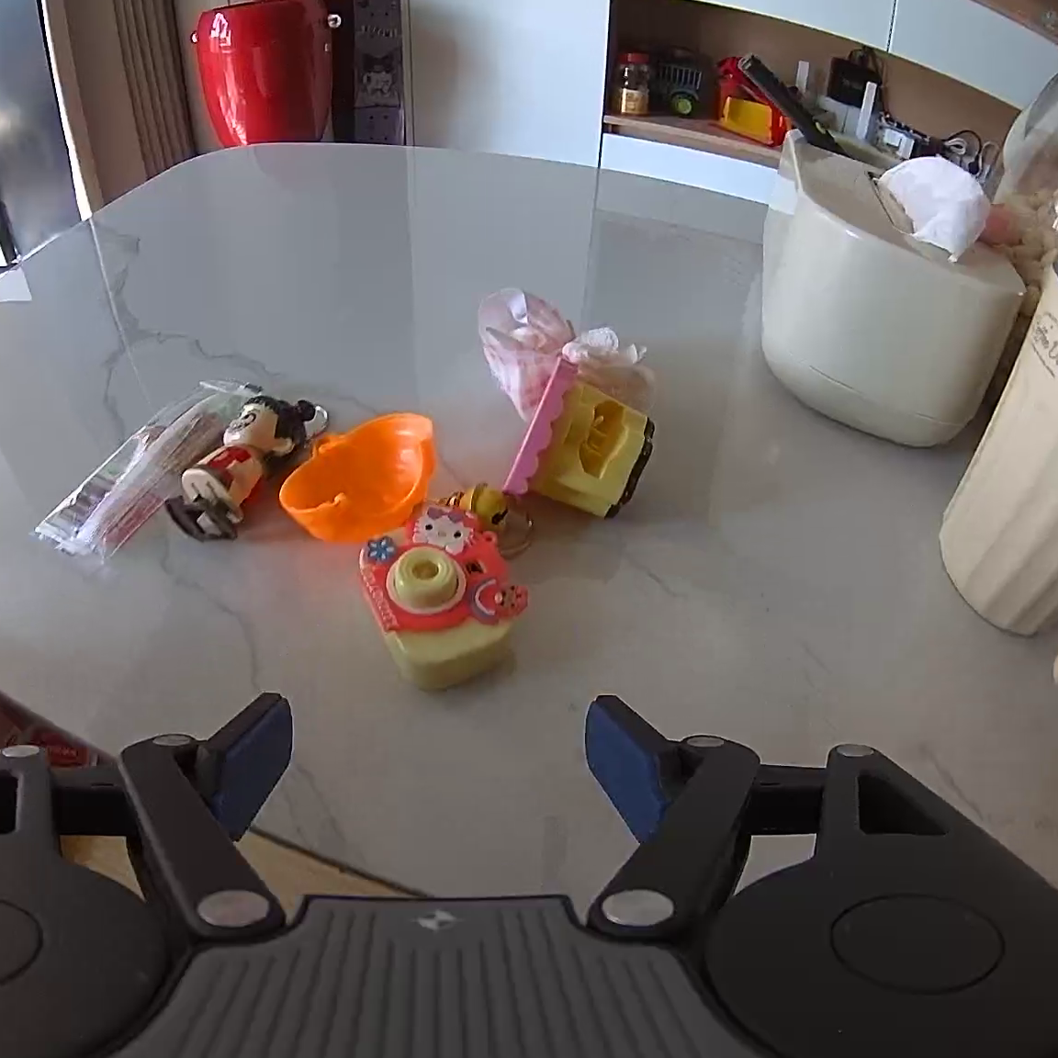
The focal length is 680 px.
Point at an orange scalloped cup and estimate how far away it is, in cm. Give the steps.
Pixel: (363, 482)
Edges: (284, 509), (434, 457)
Span in the image = sqrt((434 - 284)^2 + (509 - 457)^2) = 159 px
True span ≈ 6.2 cm
Distance from the camera = focal length * true span / span in the image = 680 * 6.2 / 159 = 26.5 cm
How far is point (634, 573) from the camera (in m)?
0.26
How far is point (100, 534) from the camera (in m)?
0.28
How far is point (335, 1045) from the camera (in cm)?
3.9
